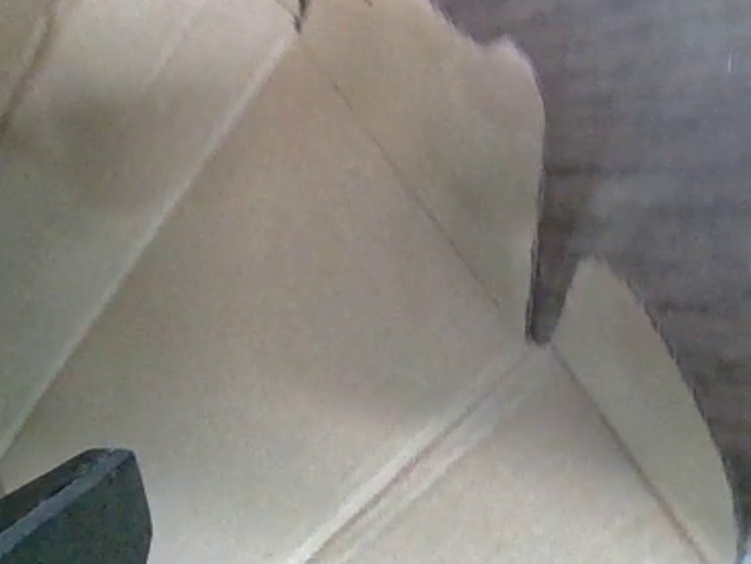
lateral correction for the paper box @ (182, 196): Left
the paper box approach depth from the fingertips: 4 inches
